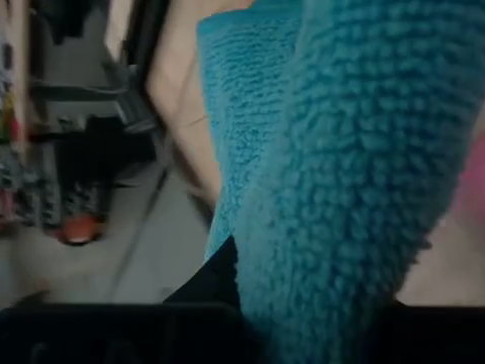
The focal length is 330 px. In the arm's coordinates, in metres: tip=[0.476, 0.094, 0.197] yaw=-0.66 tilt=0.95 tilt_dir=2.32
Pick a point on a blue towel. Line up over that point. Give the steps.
Blue towel: at (317, 252)
Going straight down, the gripper lands at: (478, 177)
Gap right in the image ≈ 0.044 m (measured in the arm's xy plane; from this camera angle, the point appears left of the landing spot)
Gap up in the image ≈ 0.019 m (measured in the arm's xy plane; from this camera angle, the point appears below the landing spot)
Image right, in the arm's axes = (cos(yaw), sin(yaw)) = (cos(-0.66), sin(-0.66)) = (0.790, -0.613)
Image up, in the arm's axes = (-sin(yaw), cos(yaw)) = (0.613, 0.790)
Move = gap right * image right + gap up * image up = 0.044 * (0.790, -0.613) + 0.019 * (0.613, 0.790) = (0.046, -0.012) m
Target = tip + move = (0.476, 0.094) + (0.046, -0.012) = (0.522, 0.082) m
Length of the move = sqrt(0.046^2 + (-0.012)^2) = 0.048 m
Lined up already (within 0.02 m)? 0.048 >= 0.02, so no
